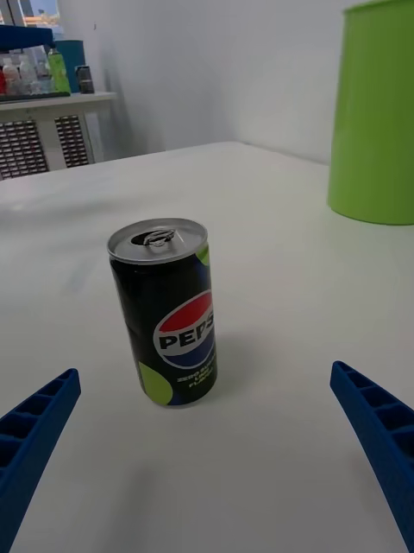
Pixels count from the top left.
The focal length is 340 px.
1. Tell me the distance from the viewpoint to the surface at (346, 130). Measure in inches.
15.8
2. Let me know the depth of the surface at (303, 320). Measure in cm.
27.0
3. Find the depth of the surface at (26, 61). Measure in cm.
149.5
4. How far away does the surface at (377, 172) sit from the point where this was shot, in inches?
15.3
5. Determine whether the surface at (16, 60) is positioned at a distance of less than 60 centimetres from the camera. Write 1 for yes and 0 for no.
0
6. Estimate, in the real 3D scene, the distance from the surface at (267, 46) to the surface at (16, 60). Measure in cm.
131.1
